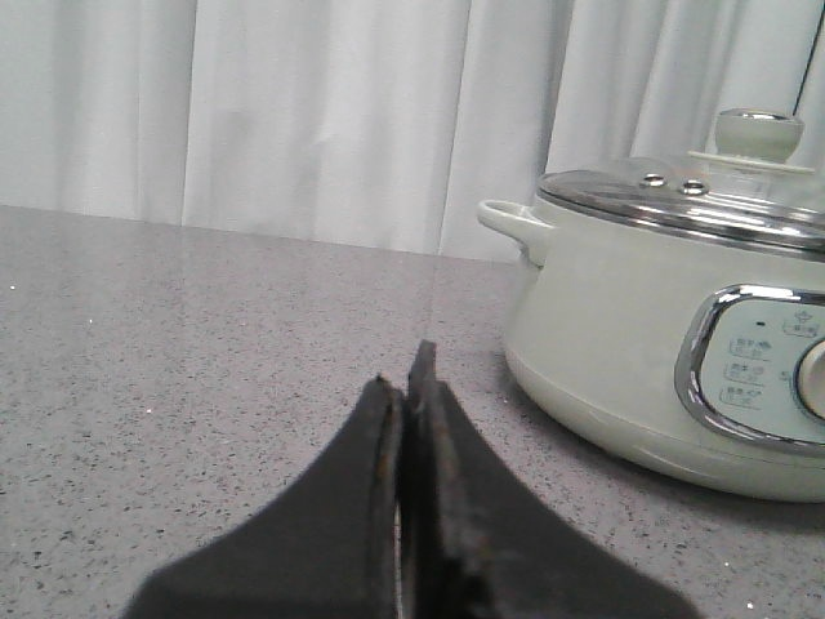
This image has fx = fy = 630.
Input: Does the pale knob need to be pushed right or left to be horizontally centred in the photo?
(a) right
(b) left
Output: (b)
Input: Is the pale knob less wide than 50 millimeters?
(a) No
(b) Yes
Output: (b)
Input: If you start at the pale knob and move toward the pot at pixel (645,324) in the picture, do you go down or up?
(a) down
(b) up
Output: (a)
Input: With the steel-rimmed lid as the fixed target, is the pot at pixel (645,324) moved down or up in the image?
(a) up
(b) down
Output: (a)
